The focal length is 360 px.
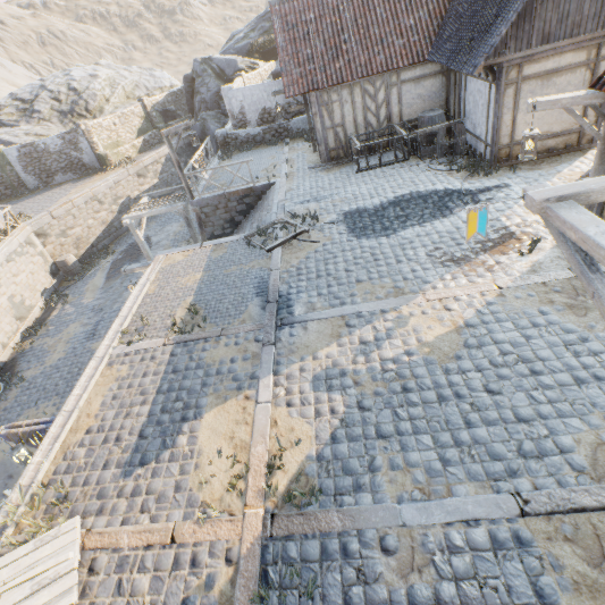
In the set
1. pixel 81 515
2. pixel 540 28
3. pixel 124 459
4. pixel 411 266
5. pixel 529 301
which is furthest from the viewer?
pixel 540 28

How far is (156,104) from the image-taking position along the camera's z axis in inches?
1135

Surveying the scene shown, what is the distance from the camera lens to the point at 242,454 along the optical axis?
589 cm

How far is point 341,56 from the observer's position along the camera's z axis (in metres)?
13.7

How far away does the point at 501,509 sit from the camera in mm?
4613

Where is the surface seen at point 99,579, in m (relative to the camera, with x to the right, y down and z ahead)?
(-2.74, 3.72, 4.92)

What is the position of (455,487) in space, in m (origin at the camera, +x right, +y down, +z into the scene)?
(1.99, 2.40, 4.91)

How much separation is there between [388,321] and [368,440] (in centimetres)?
264

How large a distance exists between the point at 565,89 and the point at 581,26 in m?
1.45

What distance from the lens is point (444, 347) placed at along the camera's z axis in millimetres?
6687

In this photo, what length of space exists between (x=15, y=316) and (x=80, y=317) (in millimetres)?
2886

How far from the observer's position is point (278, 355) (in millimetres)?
7415

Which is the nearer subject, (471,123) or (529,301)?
(529,301)

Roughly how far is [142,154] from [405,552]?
29.3 m

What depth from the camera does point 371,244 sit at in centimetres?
988

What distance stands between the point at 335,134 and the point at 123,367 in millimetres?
12035

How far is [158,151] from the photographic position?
2566 centimetres

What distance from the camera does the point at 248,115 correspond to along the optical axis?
20.4m

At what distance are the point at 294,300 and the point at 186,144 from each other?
2461cm

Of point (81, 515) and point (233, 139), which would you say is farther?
point (233, 139)

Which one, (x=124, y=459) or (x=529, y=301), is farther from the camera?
(x=529, y=301)

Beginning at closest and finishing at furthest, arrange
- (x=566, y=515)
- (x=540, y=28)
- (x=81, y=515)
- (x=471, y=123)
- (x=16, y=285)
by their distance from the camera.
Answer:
(x=566, y=515), (x=81, y=515), (x=540, y=28), (x=471, y=123), (x=16, y=285)

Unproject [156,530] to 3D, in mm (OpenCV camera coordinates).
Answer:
(-2110, 3263, 5251)
